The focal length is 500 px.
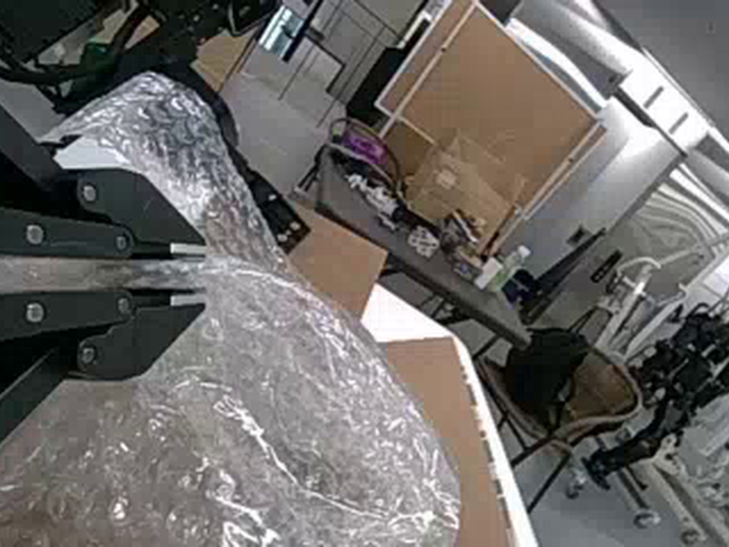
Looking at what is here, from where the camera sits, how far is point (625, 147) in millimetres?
4547

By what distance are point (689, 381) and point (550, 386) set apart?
1.366 meters

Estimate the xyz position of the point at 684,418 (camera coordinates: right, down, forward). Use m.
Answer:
(1.877, 0.850, 2.743)

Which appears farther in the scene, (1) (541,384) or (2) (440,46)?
(2) (440,46)

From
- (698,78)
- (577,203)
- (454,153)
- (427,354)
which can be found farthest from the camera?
(577,203)

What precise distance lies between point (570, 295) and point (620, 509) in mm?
2142

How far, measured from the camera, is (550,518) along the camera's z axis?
227.4 cm

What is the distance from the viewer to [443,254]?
1.608m

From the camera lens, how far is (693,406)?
9.061 ft

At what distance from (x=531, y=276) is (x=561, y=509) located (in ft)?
9.784

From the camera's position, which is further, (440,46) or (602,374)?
(440,46)

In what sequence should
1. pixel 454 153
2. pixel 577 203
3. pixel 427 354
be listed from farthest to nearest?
1. pixel 577 203
2. pixel 454 153
3. pixel 427 354

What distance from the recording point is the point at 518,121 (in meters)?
3.314

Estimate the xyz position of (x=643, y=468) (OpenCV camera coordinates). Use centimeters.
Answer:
(201.3, 140.8, 340.0)

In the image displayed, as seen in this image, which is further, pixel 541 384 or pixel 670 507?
pixel 670 507

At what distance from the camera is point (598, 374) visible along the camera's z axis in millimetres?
1953

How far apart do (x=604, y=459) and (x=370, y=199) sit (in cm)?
234.5

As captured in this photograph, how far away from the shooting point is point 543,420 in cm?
191.3

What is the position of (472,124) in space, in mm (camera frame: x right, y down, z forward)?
(735, -1010, 3288)

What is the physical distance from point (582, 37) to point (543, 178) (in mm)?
1681

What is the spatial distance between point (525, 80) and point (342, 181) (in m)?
2.223

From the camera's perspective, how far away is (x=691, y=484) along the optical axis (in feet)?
11.978

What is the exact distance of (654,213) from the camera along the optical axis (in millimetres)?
4380
